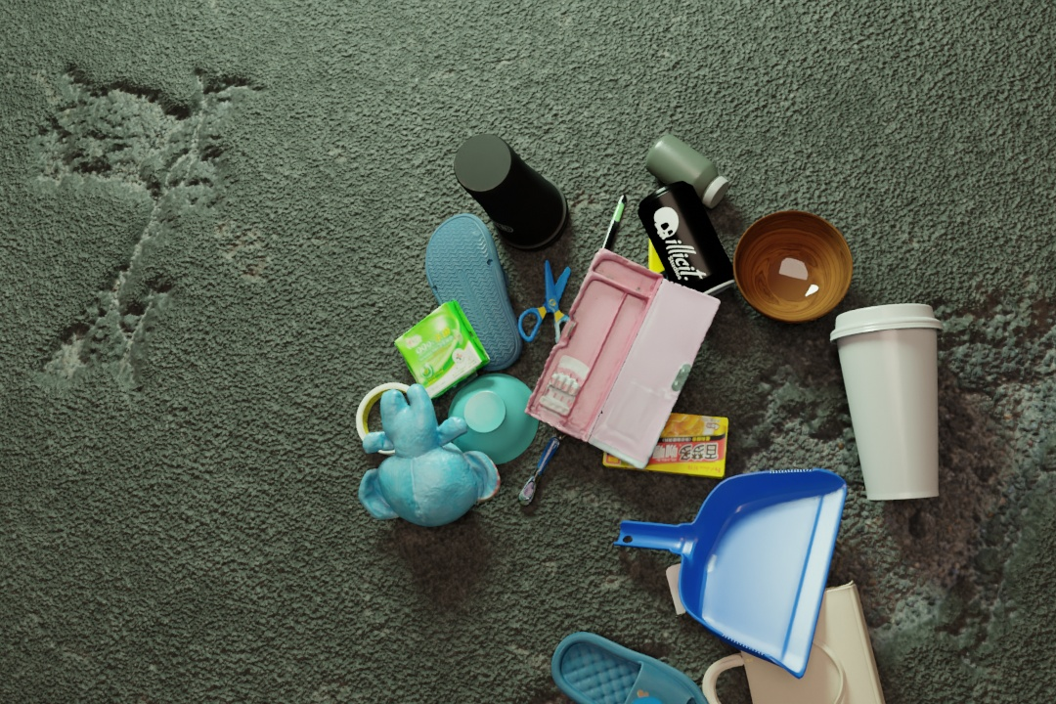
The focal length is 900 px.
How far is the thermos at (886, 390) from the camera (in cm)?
107.0
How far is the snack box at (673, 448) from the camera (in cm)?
112.8
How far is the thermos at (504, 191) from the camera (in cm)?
113.8
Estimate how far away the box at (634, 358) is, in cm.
112.0
